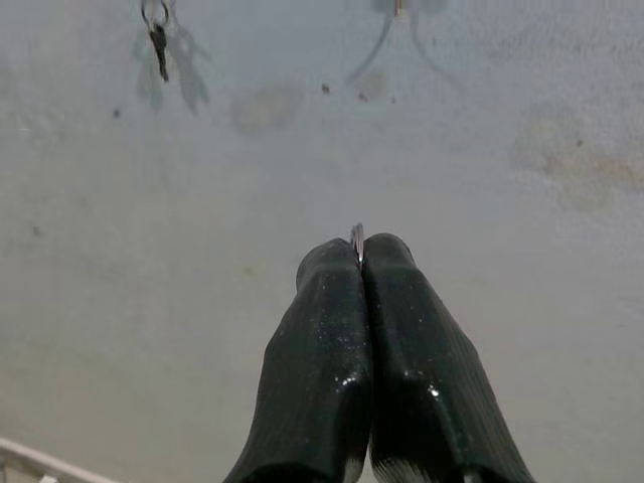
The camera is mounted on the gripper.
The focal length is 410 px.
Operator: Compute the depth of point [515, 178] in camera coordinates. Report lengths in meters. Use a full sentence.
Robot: Point [515, 178] lies at roughly 0.342 m from the camera.
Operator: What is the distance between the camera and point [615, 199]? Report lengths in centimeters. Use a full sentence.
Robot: Along the camera's viewing axis, point [615, 199] is 32.4 cm out.
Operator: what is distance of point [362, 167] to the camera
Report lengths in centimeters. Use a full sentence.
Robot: Point [362, 167] appears at a camera distance of 38.4 cm.
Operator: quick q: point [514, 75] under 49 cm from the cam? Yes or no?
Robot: yes
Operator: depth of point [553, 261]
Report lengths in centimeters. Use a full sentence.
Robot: Point [553, 261] has a depth from the camera of 35.7 cm.
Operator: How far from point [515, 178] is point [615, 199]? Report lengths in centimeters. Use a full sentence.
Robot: Point [615, 199] and point [515, 178] are 7.7 cm apart.
